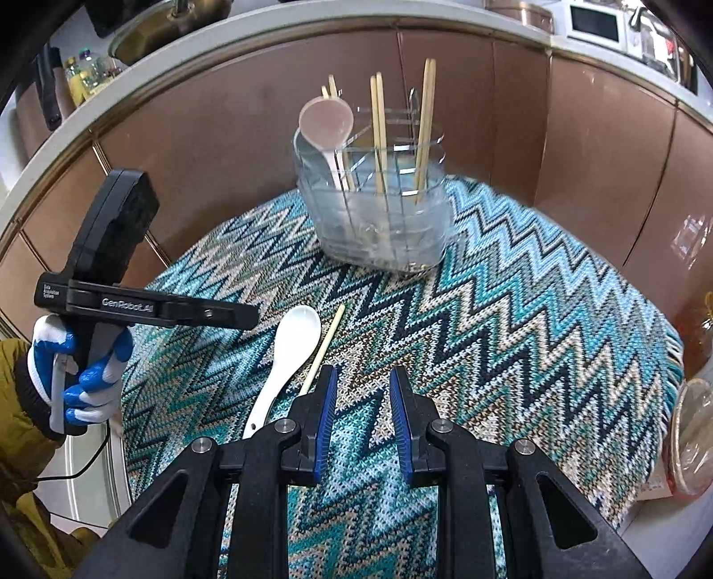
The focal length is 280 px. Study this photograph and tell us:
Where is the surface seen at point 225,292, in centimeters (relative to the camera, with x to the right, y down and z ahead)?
(-16.6, -1.3, 30.3)

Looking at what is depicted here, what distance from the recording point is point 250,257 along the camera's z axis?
0.338m

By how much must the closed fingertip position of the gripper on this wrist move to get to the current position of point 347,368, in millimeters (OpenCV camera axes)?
(-14, 17, 91)

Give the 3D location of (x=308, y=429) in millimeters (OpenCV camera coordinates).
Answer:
(-17, 38, 77)

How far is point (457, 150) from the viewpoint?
59.2cm

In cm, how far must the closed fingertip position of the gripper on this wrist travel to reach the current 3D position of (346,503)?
10.3

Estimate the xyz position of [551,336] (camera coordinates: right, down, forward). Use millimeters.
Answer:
(167, 30, 201)

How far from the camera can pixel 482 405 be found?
180mm

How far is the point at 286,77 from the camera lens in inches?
12.80

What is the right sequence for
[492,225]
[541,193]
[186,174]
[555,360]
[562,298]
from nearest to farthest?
[555,360]
[562,298]
[492,225]
[186,174]
[541,193]

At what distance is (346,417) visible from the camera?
0.636 ft

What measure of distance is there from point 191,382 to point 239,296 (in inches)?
4.46

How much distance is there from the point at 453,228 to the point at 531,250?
0.325ft

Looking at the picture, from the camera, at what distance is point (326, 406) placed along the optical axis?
9.1cm

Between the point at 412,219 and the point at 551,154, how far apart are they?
920 mm

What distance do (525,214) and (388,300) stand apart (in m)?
0.231

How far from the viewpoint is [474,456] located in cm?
6.1

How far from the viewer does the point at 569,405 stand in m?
0.160

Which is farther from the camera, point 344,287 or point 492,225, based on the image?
point 492,225

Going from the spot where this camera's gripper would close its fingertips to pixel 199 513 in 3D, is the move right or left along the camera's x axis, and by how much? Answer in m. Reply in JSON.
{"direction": "left", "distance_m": 0.038}

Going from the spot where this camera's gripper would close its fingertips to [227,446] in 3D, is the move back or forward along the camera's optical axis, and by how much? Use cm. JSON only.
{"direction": "back", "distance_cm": 6.3}

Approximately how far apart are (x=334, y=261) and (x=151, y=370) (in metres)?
0.259

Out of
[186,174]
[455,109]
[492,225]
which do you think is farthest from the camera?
[455,109]

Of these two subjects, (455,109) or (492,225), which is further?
(455,109)

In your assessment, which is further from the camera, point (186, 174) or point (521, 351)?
point (186, 174)

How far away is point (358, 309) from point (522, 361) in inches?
6.06

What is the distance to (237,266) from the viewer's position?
0.331 meters
